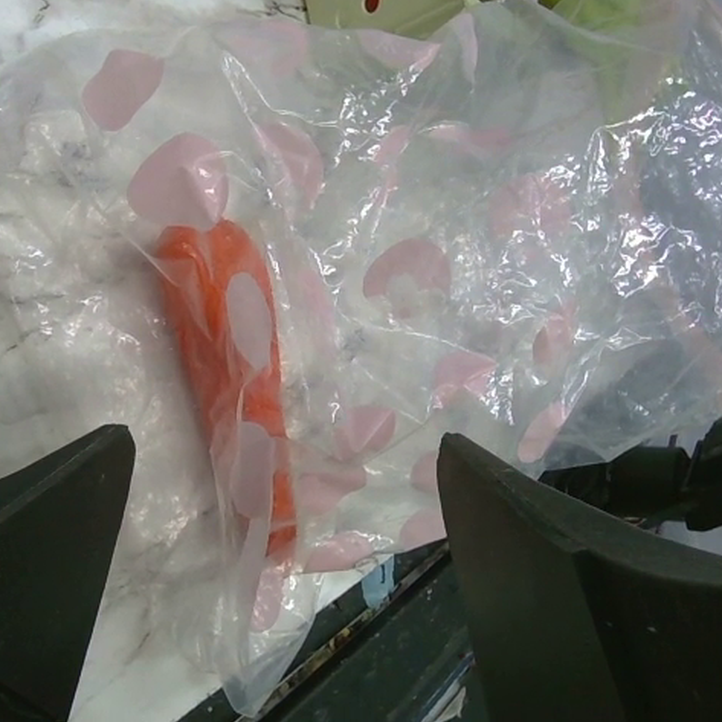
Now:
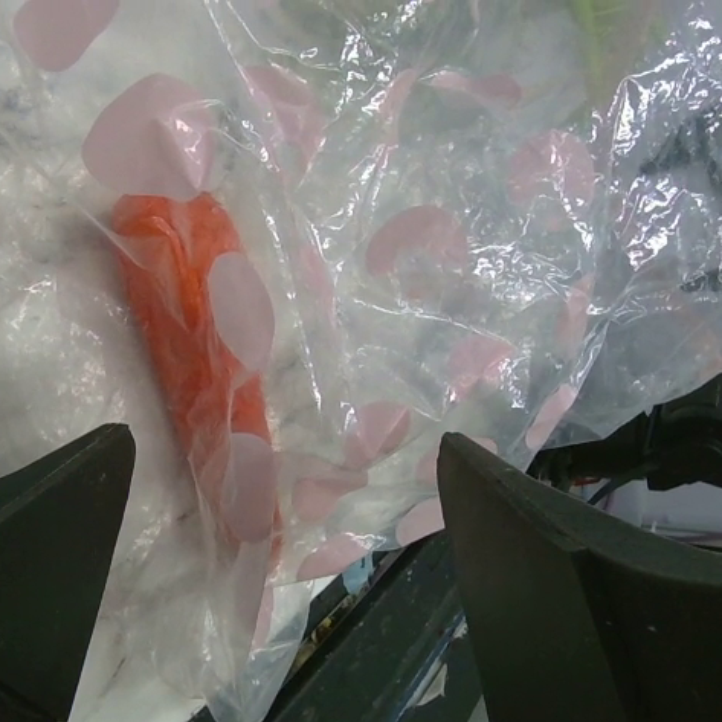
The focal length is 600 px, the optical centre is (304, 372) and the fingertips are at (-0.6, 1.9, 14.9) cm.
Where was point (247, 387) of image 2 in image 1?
[253, 385]
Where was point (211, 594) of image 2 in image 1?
[224, 578]
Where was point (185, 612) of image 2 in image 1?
[204, 596]
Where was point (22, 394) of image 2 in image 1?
[74, 391]
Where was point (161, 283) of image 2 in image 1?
[190, 298]
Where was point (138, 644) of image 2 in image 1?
[162, 621]
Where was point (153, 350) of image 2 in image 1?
[184, 356]
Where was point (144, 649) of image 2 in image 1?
[167, 626]
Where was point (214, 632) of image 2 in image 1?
[225, 613]
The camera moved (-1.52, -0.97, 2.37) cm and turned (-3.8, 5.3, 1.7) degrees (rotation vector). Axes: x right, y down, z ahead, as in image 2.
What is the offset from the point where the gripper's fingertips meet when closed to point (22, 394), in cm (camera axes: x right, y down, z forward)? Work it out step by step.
Match in image 1: (74, 391)
Lens distortion: small
With the camera's turn undone = (74, 391) rotated by (3.8, -5.3, -1.7) degrees = (8, 359)
Shift in y = 359 - 394 = -35 px
Pixels from centre = 359 - 372 = -13 px
Depth = (focal length × move down - pixels from centre × move ahead) / shift = (600 × (-0.97) - (-13) × 2.37) / (-35) = (-582 - (-30.81)) / (-35) = -551.19 / (-35) = 15.7 cm
Right of the camera = (x - centre x) × depth / focal length = (22 - 304) × 15.7 / 600 = -7.4 cm
Down from the camera = (y - centre y) × depth / focal length = (394 - 372) × 15.7 / 600 = 0.6 cm
Offset = (right, down, depth) - fingertips = (-7.4, 0.6, 15.7) - (-0.6, 1.9, 14.9) = (-6.8, -1.3, 0.8) cm
Between the fingers? no
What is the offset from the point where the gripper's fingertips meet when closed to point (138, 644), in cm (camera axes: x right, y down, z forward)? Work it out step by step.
Match in image 1: (162, 621)
Lens distortion: small
With the camera's turn undone = (162, 621) rotated by (3.8, -5.3, -1.7) degrees = (113, 586)
Shift in y = 586 - 644 = -58 px
Pixels from centre = 586 - 372 = 214 px
Depth = (focal length × move down - pixels from centre × move ahead) / shift = (600 × (-0.97) - 214 × 2.37) / (-58) = (-582 - 507.18) / (-58) = -1089.18 / (-58) = 18.8 cm
Right of the camera = (x - centre x) × depth / focal length = (138 - 304) × 18.8 / 600 = -5.2 cm
Down from the camera = (y - centre y) × depth / focal length = (644 - 372) × 18.8 / 600 = 8.5 cm
Offset = (right, down, depth) - fingertips = (-5.2, 8.5, 18.8) - (-0.6, 1.9, 14.9) = (-4.6, 6.6, 3.9) cm
Between the fingers? no
